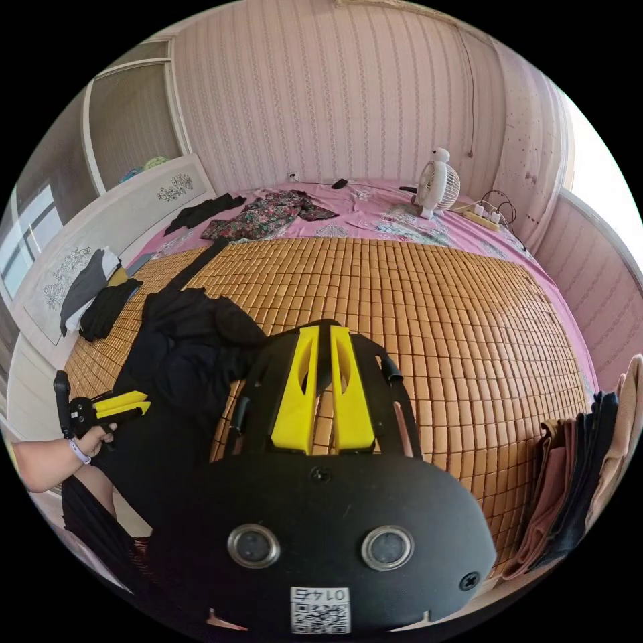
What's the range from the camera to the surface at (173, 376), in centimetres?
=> 29.7
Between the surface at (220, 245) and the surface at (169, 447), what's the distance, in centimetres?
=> 66.6
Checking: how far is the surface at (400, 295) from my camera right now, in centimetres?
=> 37.9
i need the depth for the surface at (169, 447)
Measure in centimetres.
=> 22.3
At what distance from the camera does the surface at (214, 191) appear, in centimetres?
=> 133.1
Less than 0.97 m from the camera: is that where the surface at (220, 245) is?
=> Yes
